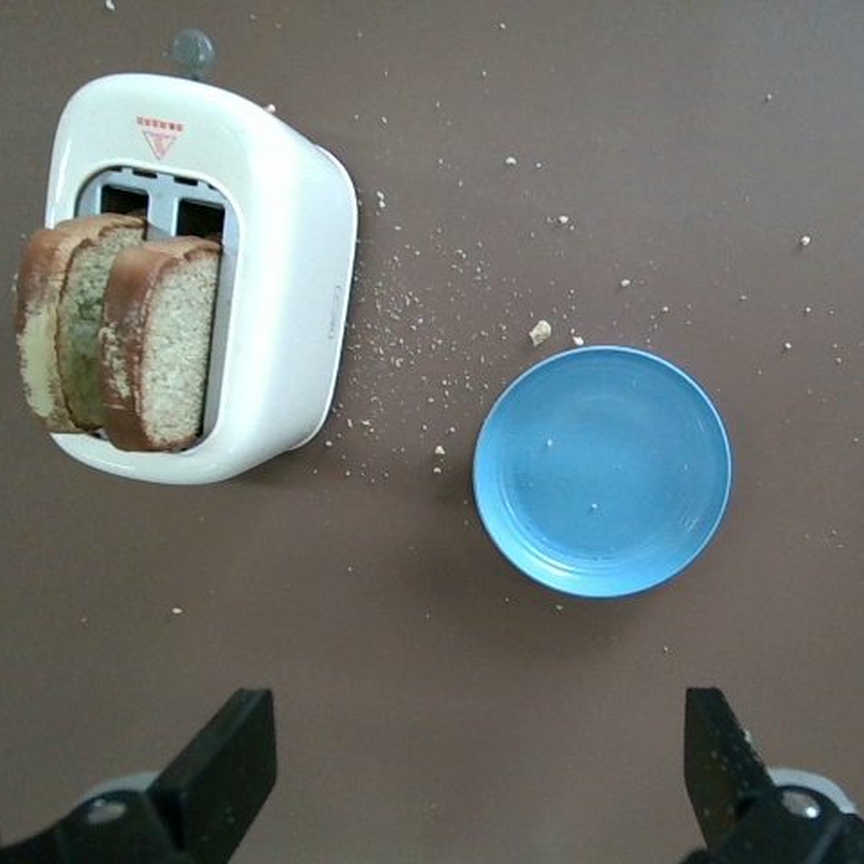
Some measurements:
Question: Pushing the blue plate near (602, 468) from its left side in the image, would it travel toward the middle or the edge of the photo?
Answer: the edge

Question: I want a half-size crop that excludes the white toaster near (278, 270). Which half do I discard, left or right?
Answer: left

